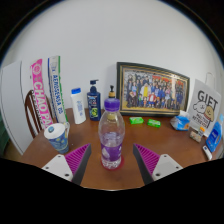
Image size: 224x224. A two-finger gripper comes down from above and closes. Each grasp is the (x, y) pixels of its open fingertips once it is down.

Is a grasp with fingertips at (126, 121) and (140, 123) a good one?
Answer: No

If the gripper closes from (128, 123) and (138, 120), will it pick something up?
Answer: No

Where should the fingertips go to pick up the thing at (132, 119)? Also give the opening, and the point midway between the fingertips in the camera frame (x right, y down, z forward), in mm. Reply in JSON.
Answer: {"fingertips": [[128, 121], [143, 123]], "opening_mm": 90, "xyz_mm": [143, 66, 511]}

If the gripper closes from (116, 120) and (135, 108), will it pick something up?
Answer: No

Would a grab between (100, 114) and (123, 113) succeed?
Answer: Yes

